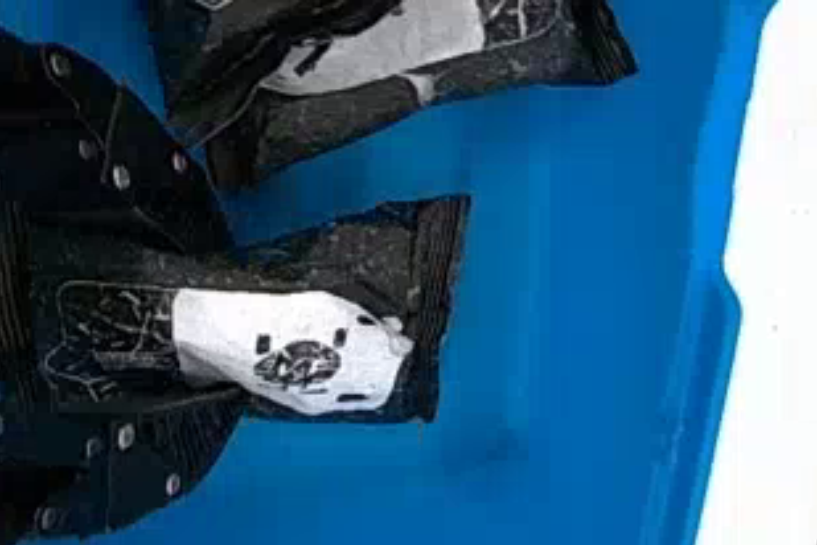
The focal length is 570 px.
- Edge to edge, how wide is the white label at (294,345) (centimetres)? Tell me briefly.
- In reality, the white label at (294,345) is 3.0 centimeters wide.
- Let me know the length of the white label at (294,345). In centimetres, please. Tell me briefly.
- The length of the white label at (294,345) is about 5.7 centimeters.
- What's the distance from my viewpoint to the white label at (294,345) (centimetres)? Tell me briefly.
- Relative to the camera, the white label at (294,345) sits at a depth of 14.3 centimeters.
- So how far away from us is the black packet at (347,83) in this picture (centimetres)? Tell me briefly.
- In this image, the depth of the black packet at (347,83) is roughly 15.3 centimeters.
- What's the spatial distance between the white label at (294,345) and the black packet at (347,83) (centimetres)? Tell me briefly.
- Between the white label at (294,345) and the black packet at (347,83), the distance is 7.1 centimeters.
